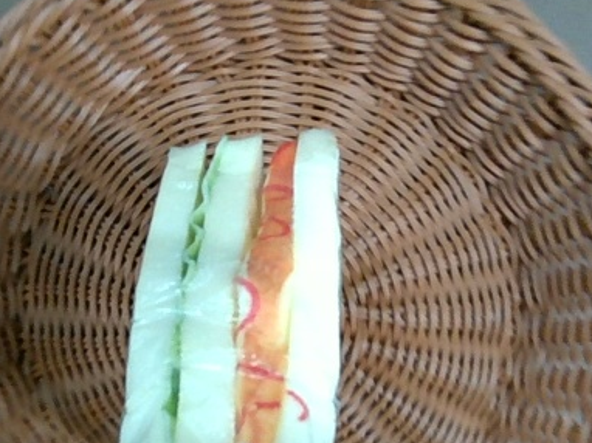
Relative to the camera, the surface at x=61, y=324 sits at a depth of 25.4 cm.
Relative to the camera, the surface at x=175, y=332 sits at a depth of 13.3 cm.
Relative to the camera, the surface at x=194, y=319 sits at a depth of 13.2 cm.
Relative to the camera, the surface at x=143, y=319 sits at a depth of 13.8 cm.
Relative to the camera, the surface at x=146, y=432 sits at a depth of 11.9 cm.
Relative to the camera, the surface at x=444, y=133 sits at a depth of 26.1 cm.
